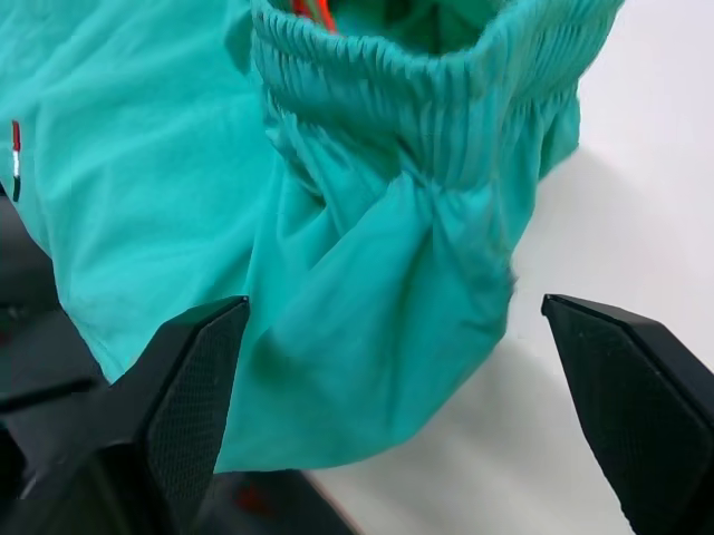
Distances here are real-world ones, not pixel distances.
What distance separates the point at (169, 221) from the point at (604, 321)? No need to be exact.
0.12 m
Depth-wise, the point at (370, 251) or the point at (185, 487): which comes first?
the point at (185, 487)
So how far is the point at (211, 69) from the point at (164, 177)? No need to be exact.
0.04 m
depth of the point at (169, 221)
No need to be exact.
0.14 m
What is the Euclidean distance between the point at (370, 251) and the point at (185, 487)? No need to be exact.
0.05 m
